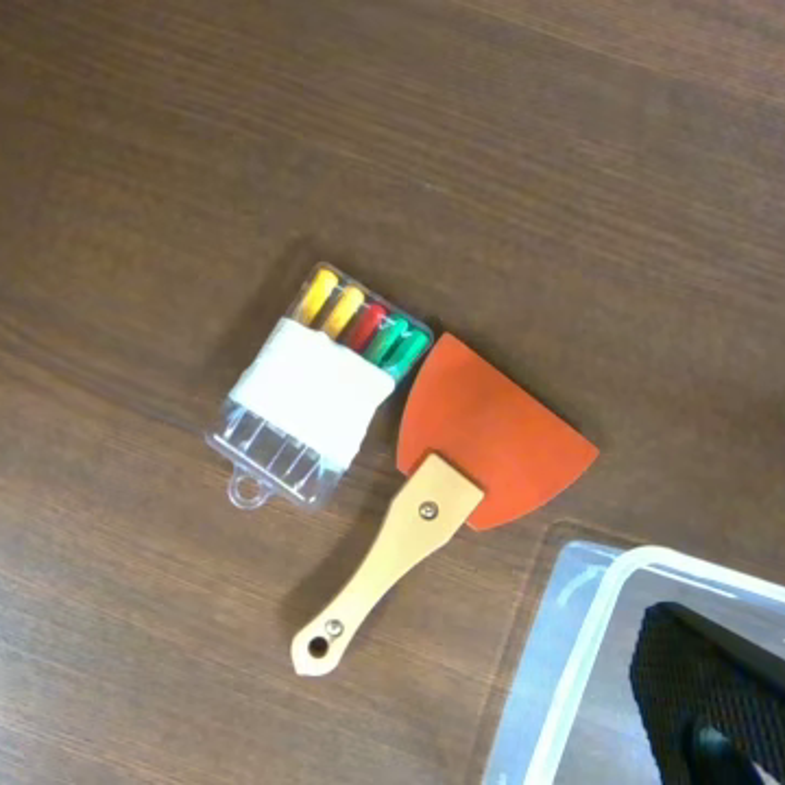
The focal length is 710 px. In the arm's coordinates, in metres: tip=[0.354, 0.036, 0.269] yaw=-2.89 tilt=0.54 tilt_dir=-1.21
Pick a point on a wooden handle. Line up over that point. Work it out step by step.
Wooden handle: at (437, 500)
Going straight down, the gripper lands at: (334, 500)
Offset right in the picture ≈ 0.052 m
Offset up in the picture ≈ 0.002 m
Picture right, in the arm's axes = (cos(yaw), sin(yaw)) = (cos(-2.89), sin(-2.89)) = (-0.969, -0.249)
Picture up, in the arm's axes = (-sin(yaw), cos(yaw)) = (0.249, -0.969)
Move = offset right × picture right + offset up × picture up = 0.052 × (-0.969, -0.249) + 0.002 × (0.249, -0.969) = (-0.050, -0.015) m
New position = tip + move = (0.354, 0.036) + (-0.050, -0.015) = (0.304, 0.021) m
Length of the move = √((-0.050)² + (-0.015)²) = 0.052 m
Lined up before moving (within 0.02 m)? 0.052 ≥ 0.02, so no
